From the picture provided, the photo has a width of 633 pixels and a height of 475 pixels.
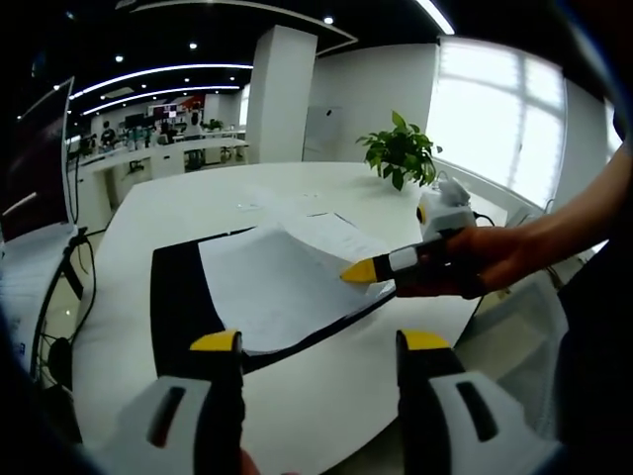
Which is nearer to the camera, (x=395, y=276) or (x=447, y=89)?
(x=395, y=276)

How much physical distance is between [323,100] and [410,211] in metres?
3.412

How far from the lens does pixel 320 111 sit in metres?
3.202

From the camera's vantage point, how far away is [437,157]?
6.985 feet

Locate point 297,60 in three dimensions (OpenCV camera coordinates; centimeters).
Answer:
(-31.3, -253.3, 217.8)

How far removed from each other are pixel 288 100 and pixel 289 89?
0.172 m

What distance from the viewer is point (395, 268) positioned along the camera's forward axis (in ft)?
0.711

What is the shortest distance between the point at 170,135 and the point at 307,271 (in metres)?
4.911

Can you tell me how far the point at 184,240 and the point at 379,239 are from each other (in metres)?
0.465

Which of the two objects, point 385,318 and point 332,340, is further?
point 385,318

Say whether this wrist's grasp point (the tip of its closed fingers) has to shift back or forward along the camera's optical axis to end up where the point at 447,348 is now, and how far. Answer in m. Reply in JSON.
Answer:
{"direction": "back", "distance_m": 0.040}

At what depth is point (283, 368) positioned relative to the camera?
210 millimetres

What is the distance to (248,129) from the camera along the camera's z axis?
108.53 inches

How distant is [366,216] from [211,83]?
7.510m

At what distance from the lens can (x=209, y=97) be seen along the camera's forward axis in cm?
538.2

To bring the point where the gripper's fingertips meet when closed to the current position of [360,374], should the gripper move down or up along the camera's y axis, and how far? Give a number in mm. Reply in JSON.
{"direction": "down", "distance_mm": 108}

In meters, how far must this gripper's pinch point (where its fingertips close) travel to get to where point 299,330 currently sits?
0.156

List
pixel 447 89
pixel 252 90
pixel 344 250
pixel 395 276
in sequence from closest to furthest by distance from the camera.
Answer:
pixel 395 276 → pixel 344 250 → pixel 447 89 → pixel 252 90

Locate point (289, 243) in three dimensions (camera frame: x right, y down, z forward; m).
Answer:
(-0.061, 0.013, 0.427)

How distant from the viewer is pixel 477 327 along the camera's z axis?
0.876 ft

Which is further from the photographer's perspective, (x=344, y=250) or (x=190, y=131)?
(x=190, y=131)

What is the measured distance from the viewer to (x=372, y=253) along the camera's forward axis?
0.427 meters

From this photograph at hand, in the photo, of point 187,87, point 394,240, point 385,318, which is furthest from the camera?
point 187,87

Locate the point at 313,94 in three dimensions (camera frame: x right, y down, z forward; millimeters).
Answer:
(-116, -2754, 3333)

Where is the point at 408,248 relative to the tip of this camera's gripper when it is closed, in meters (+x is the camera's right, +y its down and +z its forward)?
(0.095, -0.046, 0.098)

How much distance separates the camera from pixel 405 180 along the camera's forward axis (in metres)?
0.877

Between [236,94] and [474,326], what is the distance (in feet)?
27.773
